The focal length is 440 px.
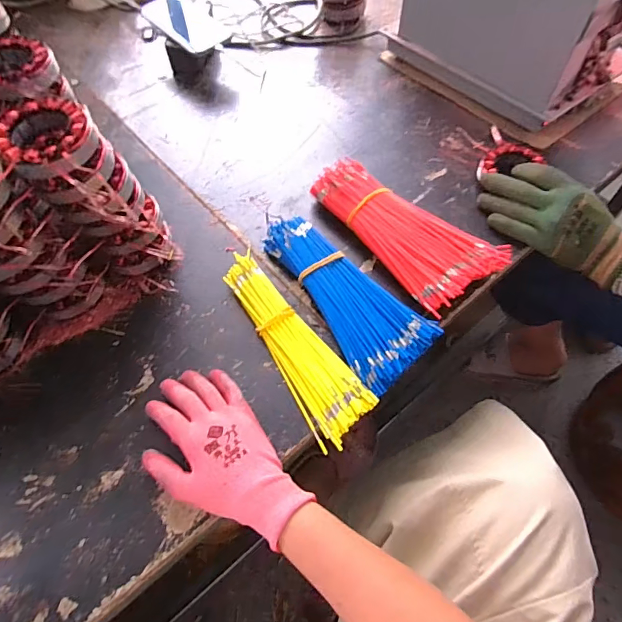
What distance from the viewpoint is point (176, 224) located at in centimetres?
59.4

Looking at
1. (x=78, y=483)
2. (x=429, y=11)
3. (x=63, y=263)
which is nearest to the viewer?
(x=78, y=483)

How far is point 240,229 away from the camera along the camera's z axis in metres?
0.583

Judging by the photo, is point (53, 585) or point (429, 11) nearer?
point (53, 585)

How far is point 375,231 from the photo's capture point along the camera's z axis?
0.536 m

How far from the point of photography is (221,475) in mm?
382

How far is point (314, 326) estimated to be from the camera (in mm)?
500

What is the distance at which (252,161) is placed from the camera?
651mm

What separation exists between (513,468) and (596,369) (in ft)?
2.499

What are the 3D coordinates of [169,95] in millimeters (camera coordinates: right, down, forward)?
(-244, -371, 753)

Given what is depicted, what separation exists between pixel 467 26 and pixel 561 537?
0.679 m

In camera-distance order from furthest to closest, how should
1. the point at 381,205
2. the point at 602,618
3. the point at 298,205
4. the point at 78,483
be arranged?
the point at 602,618 > the point at 298,205 > the point at 381,205 > the point at 78,483

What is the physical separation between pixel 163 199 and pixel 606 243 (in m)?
0.584

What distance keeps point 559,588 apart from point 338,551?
0.646ft

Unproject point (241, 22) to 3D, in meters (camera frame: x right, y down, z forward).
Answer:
(-0.131, -0.548, 0.831)

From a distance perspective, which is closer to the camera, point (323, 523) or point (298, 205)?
point (323, 523)

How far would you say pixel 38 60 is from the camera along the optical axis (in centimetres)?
47.0

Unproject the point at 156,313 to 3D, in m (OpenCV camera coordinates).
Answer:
(-0.185, 0.002, 0.523)

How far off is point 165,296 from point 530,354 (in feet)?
2.628

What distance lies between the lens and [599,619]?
80.1 cm

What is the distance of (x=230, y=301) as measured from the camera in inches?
20.76

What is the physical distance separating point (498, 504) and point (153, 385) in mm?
371

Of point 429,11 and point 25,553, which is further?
point 429,11
